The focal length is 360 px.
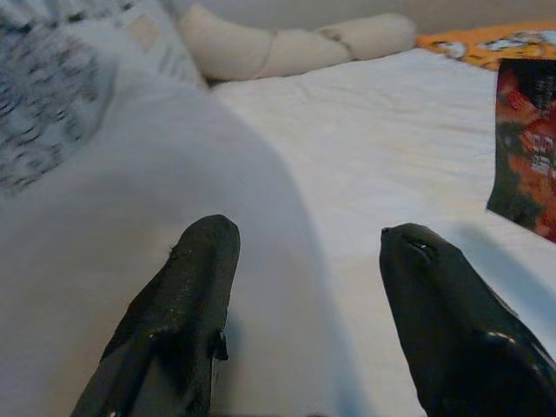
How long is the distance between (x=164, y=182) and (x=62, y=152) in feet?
0.526

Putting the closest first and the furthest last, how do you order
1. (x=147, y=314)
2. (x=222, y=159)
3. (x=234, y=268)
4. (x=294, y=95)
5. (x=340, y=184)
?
1. (x=147, y=314)
2. (x=234, y=268)
3. (x=222, y=159)
4. (x=340, y=184)
5. (x=294, y=95)

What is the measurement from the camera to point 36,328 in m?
0.108

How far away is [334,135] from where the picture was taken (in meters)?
0.682

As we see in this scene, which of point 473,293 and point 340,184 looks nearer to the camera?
point 473,293

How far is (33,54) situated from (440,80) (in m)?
0.858

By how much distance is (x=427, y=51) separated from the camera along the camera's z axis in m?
1.069

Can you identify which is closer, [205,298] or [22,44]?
[205,298]

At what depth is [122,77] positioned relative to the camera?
13.83 inches

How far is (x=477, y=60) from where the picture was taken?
94.1cm

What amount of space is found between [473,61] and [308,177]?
701 millimetres

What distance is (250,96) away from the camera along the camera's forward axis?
90.3 centimetres

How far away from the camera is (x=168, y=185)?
7.17 inches

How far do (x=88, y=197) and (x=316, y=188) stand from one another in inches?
15.77

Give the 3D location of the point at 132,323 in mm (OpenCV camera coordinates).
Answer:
(-26, 20, 63)

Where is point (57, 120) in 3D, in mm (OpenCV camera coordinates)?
(-181, -74, 287)

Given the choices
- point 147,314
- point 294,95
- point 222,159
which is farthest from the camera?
point 294,95

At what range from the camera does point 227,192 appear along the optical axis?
8.27 inches

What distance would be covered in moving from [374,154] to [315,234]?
0.237 m

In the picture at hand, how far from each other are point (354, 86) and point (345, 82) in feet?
0.127

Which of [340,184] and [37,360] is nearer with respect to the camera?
[37,360]

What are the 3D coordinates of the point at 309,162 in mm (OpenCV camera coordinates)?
(48, -83, 601)

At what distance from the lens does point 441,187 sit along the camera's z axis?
0.504 meters
